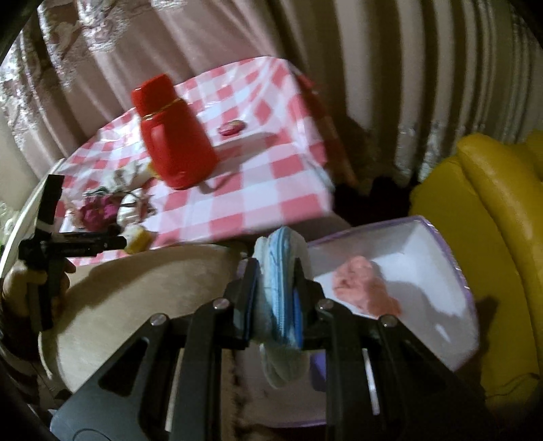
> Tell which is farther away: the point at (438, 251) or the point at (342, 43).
point at (342, 43)
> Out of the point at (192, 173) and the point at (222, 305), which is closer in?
point at (222, 305)
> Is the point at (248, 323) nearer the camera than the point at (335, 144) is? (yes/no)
yes
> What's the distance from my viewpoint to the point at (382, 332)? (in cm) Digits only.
6.1
